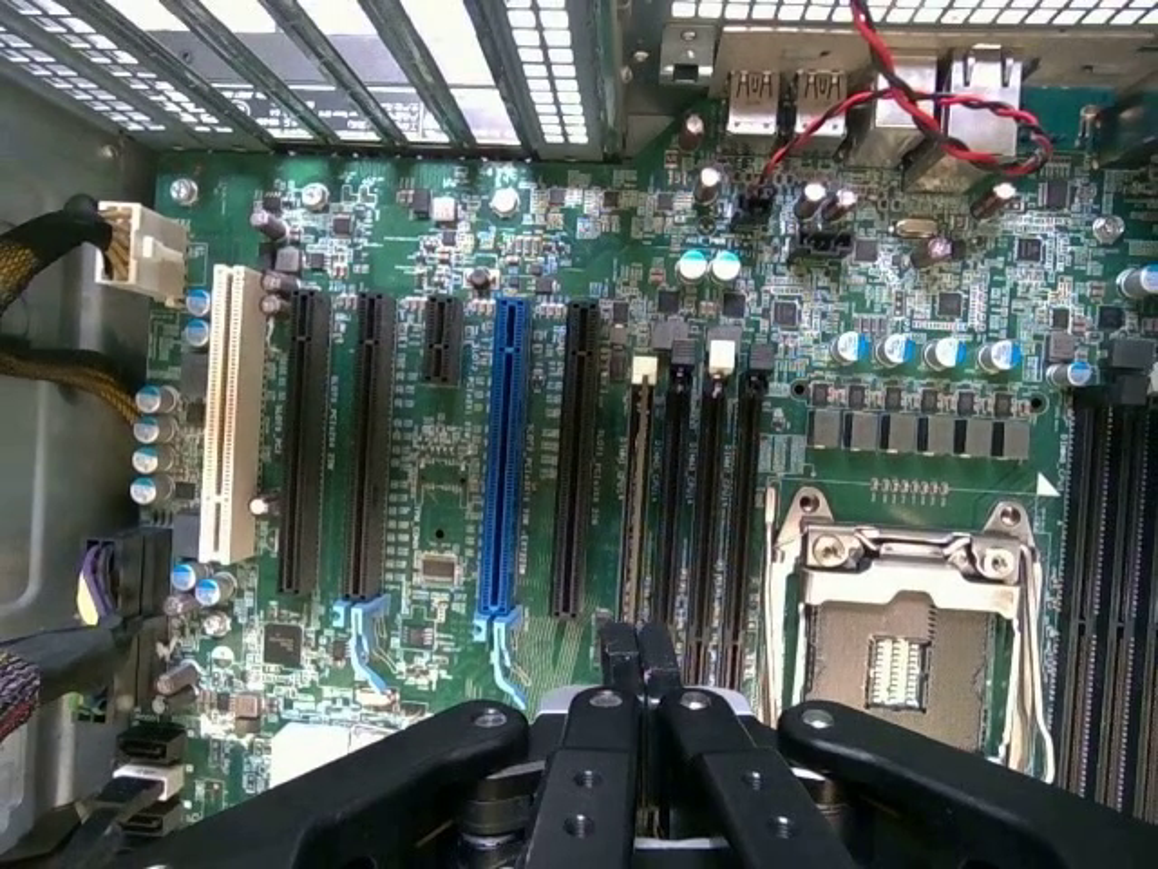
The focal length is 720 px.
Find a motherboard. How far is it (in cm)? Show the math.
Position in the image: (489, 411)
Endpoints: (141, 476), (1073, 431)
Size in pixels = √((1073 - 141)² + (476 - 431)²) = 933 px
Real size ≈ 27.1 cm
Depth = focal length × real size / size in pixels = 720 × 27.1 / 933 = 20.9 cm
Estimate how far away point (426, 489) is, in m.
0.213
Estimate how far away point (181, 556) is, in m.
0.215
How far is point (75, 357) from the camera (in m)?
0.196
